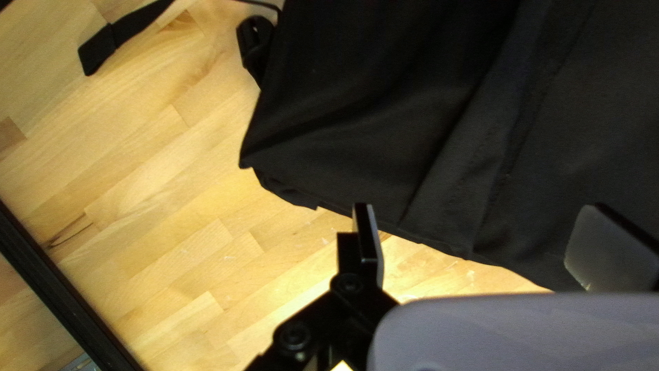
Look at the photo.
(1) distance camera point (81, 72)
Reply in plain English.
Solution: Looking through the camera, point (81, 72) is about 13.6 in away.
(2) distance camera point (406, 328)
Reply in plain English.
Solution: Looking through the camera, point (406, 328) is about 3.0 in away.
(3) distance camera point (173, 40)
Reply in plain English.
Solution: Looking through the camera, point (173, 40) is about 13.2 in away.
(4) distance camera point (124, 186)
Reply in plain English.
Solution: Looking through the camera, point (124, 186) is about 14.3 in away.
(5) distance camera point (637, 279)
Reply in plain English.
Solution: Looking through the camera, point (637, 279) is about 4.6 in away.
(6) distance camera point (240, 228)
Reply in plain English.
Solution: Looking through the camera, point (240, 228) is about 14.4 in away.
